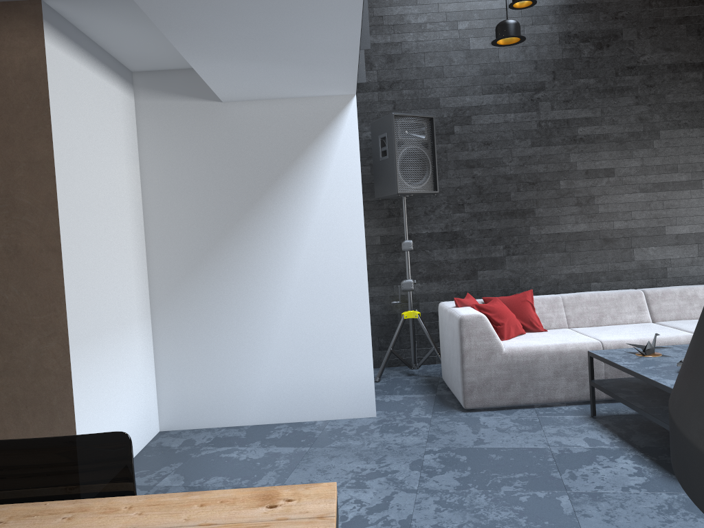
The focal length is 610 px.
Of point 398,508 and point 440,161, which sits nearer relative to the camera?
point 398,508

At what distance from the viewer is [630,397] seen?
3.50 m

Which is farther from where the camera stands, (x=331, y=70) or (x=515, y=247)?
(x=515, y=247)

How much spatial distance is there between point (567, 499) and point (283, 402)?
208cm

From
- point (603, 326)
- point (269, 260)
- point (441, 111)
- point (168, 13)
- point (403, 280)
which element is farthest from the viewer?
point (441, 111)

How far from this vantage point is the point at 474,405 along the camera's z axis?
422cm

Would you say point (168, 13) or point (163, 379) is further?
point (163, 379)

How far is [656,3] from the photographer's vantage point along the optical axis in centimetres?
579

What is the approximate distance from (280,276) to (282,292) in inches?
4.5

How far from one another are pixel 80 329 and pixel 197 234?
1268mm

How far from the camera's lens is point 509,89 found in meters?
5.80

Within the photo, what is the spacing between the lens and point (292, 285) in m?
4.23

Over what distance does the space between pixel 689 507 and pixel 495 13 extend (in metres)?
4.65

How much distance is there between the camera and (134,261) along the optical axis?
3.97 m

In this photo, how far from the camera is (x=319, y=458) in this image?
138 inches

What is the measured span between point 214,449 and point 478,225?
328 cm

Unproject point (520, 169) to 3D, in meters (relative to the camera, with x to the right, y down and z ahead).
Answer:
(1.61, -0.89, 5.83)

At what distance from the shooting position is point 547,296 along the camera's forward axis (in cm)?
500

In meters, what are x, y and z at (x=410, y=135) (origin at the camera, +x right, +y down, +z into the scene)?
(0.50, -1.09, 5.21)

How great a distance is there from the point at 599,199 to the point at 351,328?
3.06 m

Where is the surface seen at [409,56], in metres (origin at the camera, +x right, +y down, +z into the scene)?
(0.54, -1.95, 5.78)

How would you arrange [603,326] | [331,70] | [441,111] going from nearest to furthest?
1. [331,70]
2. [603,326]
3. [441,111]

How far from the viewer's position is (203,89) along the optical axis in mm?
4174
